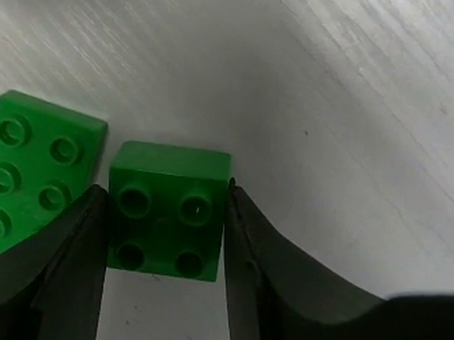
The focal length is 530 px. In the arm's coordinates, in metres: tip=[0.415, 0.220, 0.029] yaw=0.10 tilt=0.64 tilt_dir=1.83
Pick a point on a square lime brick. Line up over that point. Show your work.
Square lime brick: pixel (167, 188)
Where the gripper would land: (167, 198)
Gap right in the image ≈ 0.002 m
Gap up in the image ≈ 0.006 m
Image right, in the arm's axes = (cos(yaw), sin(yaw)) = (cos(0.10), sin(0.10)) = (0.995, 0.100)
Image up, in the arm's axes = (-sin(yaw), cos(yaw)) = (-0.100, 0.995)
Move = gap right * image right + gap up * image up = 0.002 * (0.995, 0.100) + 0.006 * (-0.100, 0.995) = (0.001, 0.006) m
Target = tip + move = (0.415, 0.220) + (0.001, 0.006) = (0.416, 0.226) m
Distance to move = sqrt(0.001^2 + 0.006^2) = 0.006 m
Lined up before the move (within 0.02 m)? 0.006 < 0.02, so yes
